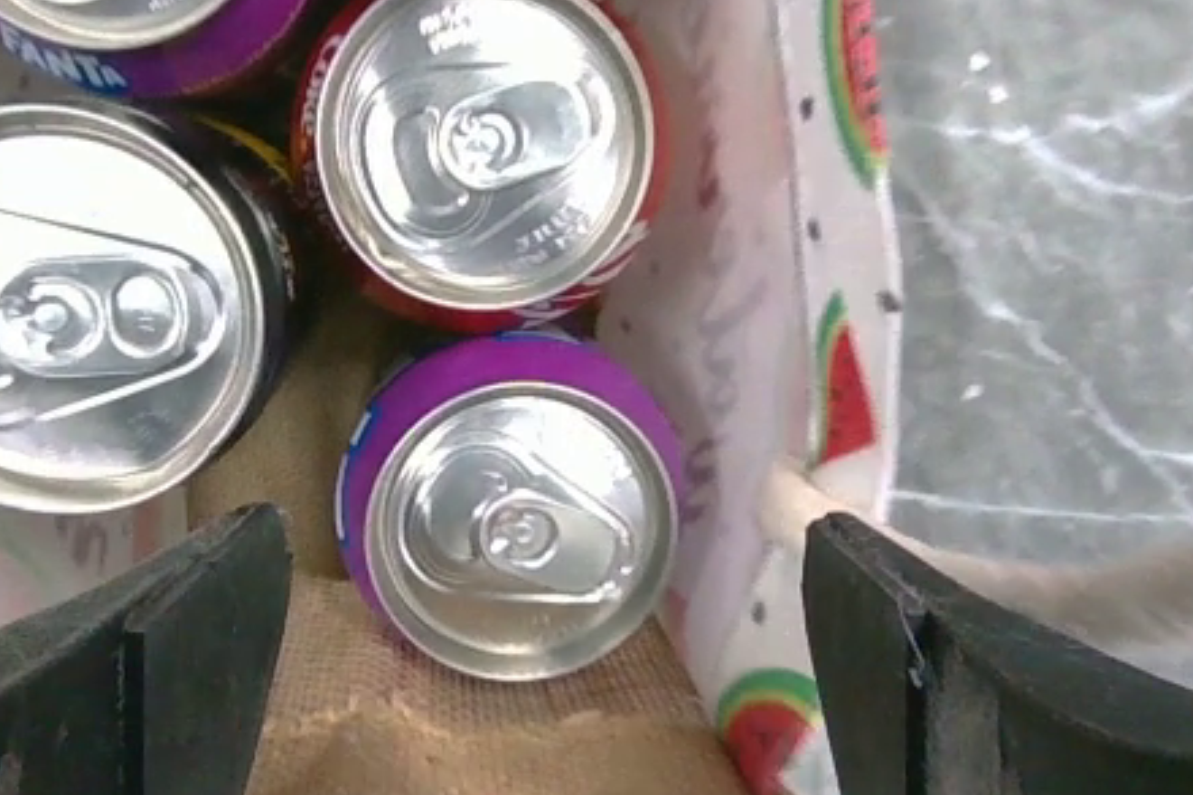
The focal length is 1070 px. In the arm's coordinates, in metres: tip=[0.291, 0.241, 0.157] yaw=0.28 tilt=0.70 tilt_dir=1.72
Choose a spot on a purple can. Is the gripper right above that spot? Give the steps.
Purple can: pixel (508, 476)
Where the gripper would land: (548, 463)
Gap right in the image ≈ -0.007 m
Gap up in the image ≈ -0.002 m
Image right, in the arm's axes = (cos(yaw), sin(yaw)) = (cos(0.28), sin(0.28)) = (0.961, 0.276)
Image up, in the arm's axes = (-sin(yaw), cos(yaw)) = (-0.276, 0.961)
Move = gap right × image right + gap up × image up = -0.007 × (0.961, 0.276) + (-0.002) × (-0.276, 0.961) = (-0.006, -0.004) m
Goal = tip + move = (0.291, 0.241) + (-0.006, -0.004) = (0.285, 0.237) m
Distance to move = √((-0.006)² + (-0.004)²) = 0.007 m
Lined up (within 0.02 m)? 0.007 < 0.02, so yes
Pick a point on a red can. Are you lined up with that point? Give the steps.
Red can: pixel (478, 128)
Where the gripper would land: (548, 463)
Gap right in the image ≈ -0.010 m
Gap up in the image ≈ 0.055 m
Image right, in the arm's axes = (cos(yaw), sin(yaw)) = (cos(0.28), sin(0.28)) = (0.961, 0.276)
Image up, in the arm's axes = (-sin(yaw), cos(yaw)) = (-0.276, 0.961)
Move = gap right × image right + gap up × image up = -0.010 × (0.961, 0.276) + 0.055 × (-0.276, 0.961) = (-0.025, 0.050) m
Goal = tip + move = (0.291, 0.241) + (-0.025, 0.050) = (0.266, 0.291) m
Distance to move = √((-0.025)² + 0.050²) = 0.056 m
Lined up (within 0.02 m)? 0.056 ≥ 0.02, so no
